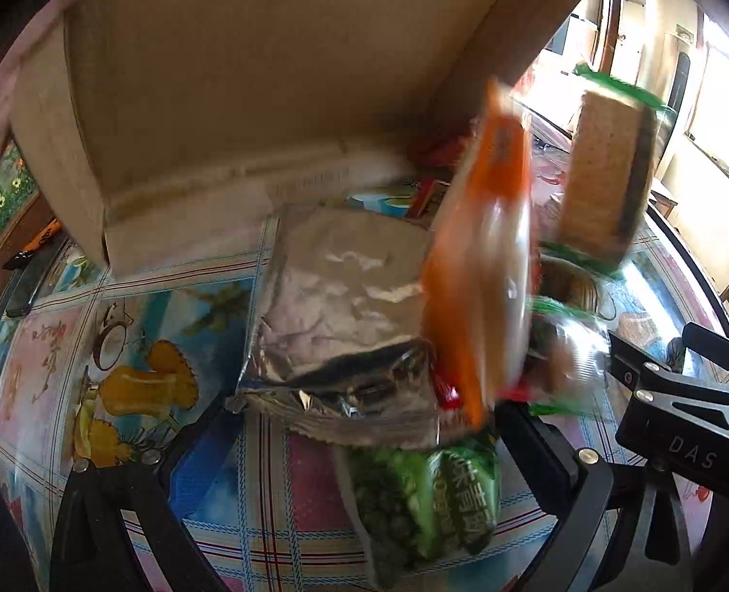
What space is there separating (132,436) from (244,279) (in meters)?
0.10

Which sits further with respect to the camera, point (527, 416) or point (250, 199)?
point (250, 199)

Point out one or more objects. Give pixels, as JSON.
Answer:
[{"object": "green pea packet", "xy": [435, 502]}, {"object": "tan wafer pack", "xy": [608, 174]}, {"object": "crinkled silver foil bag", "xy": [338, 309]}, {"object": "motion-blurred orange plastic packet", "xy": [478, 271]}, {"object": "brown cardboard box", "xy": [256, 78]}]

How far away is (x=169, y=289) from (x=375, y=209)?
0.14 m

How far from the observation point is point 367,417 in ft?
0.27

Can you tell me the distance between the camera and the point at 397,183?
8.34 inches

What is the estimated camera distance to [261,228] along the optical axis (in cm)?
18.1

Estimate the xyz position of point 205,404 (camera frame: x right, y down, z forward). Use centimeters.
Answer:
(-7.0, 4.7, 11.1)

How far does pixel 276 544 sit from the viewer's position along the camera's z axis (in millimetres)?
76

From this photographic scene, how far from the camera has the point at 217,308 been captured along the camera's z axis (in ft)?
0.47

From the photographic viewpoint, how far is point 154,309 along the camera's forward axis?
0.472 feet

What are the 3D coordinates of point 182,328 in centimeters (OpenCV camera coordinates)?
(-9.7, 1.6, 13.5)

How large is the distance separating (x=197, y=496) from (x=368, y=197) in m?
0.20

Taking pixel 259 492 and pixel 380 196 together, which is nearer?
pixel 259 492

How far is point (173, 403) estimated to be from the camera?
0.360ft

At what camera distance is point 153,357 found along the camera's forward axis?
4.90 inches

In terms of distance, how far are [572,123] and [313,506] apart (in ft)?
8.31
